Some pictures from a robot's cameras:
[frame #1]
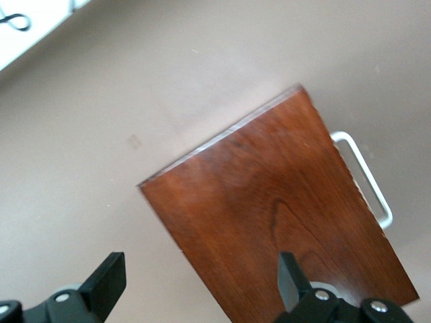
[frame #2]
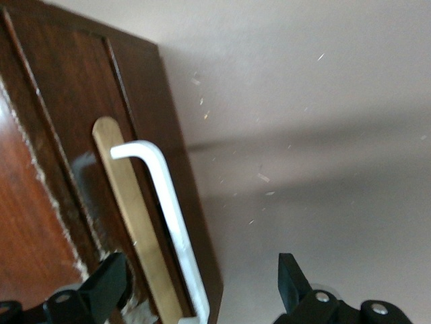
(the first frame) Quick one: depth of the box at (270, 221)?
Maybe 35.4 cm.

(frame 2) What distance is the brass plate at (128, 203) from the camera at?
Roughly 18.3 cm from the viewpoint.

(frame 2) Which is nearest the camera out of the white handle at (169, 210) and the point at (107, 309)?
the point at (107, 309)

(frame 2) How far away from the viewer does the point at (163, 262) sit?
21.3 cm or so.

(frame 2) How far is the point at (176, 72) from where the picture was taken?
It's 30.7 cm away.

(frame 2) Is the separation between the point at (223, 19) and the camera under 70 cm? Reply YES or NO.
YES

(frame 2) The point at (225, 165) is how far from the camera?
Approximately 33.1 cm.

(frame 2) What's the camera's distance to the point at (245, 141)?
The depth is 31.8 cm.

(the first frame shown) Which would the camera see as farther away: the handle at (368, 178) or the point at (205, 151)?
The handle at (368, 178) is the more distant one.

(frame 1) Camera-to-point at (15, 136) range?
59.1 cm from the camera.

